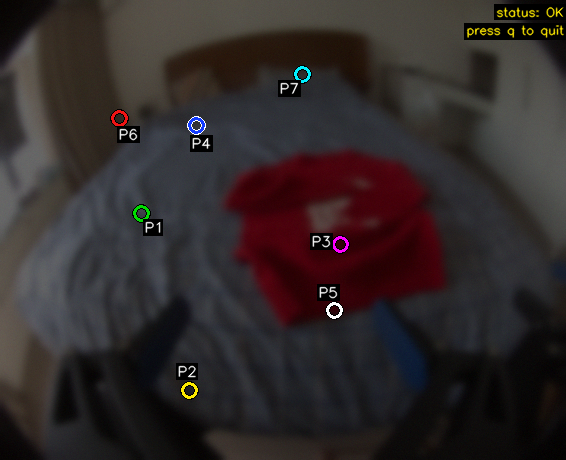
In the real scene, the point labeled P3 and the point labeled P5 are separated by 8.9 centimetres, point to point.
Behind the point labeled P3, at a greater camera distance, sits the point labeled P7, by 105.6 centimetres.
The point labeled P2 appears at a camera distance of 22.4 centimetres.
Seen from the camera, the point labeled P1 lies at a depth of 46.4 centimetres.
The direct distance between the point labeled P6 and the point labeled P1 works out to 222.9 centimetres.
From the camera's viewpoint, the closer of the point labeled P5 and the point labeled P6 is the point labeled P5.
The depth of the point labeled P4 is 96.5 centimetres.
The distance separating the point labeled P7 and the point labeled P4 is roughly 97.7 centimetres.
